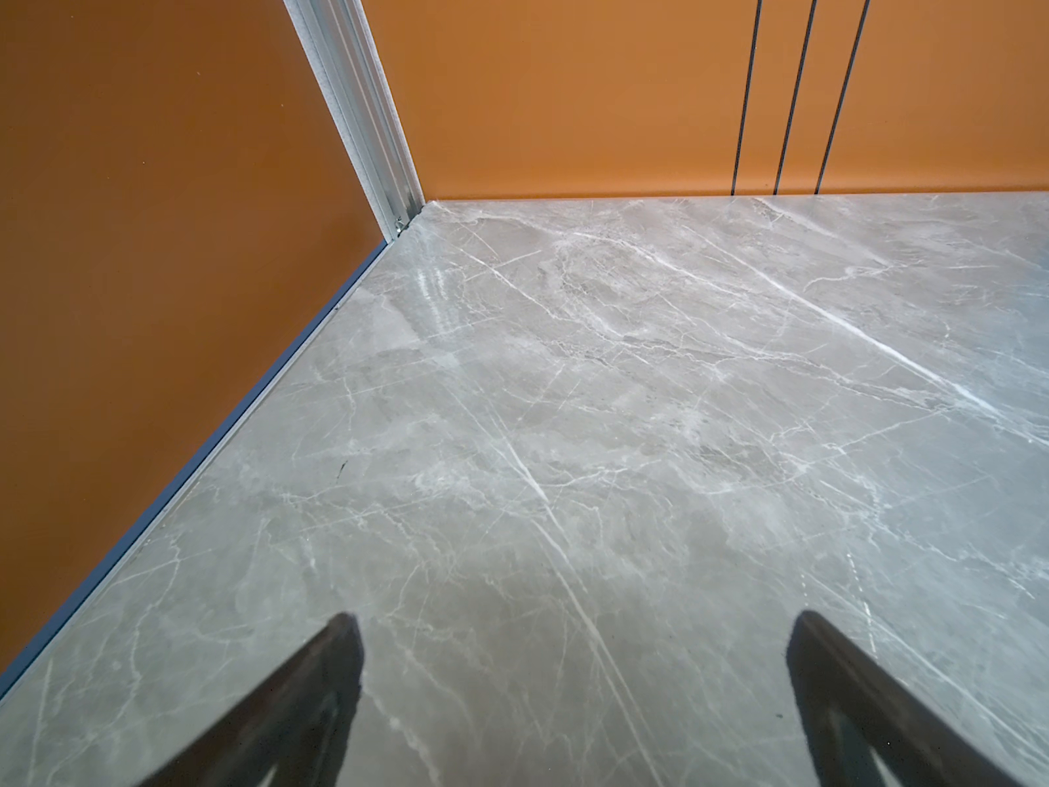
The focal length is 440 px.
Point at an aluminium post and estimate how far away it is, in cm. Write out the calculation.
Position in the image: (363, 109)
Edges: (334, 122), (391, 98)
Size in the image = √((391 − 334)² + (122 − 98)²) = 62 px
Actual size ≈ 5.5 cm
Depth = focal length × actual size ÷ size in the image = 440 × 5.5 ÷ 62 = 39.0 cm
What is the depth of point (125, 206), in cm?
25.0
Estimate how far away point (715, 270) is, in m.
0.306
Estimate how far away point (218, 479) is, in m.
0.229
